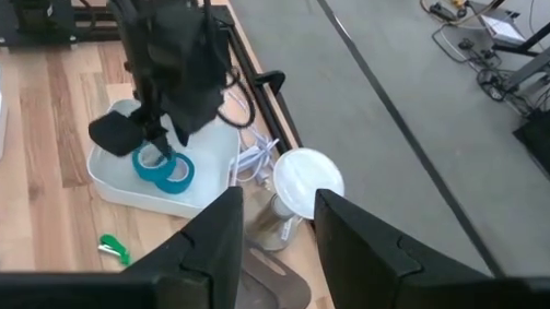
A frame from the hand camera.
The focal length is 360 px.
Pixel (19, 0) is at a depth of 52 centimetres.
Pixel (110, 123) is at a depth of 40 centimetres.
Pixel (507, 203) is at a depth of 225 centimetres.
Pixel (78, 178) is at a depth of 50 centimetres.
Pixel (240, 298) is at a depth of 50 centimetres.
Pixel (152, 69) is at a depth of 37 centimetres.
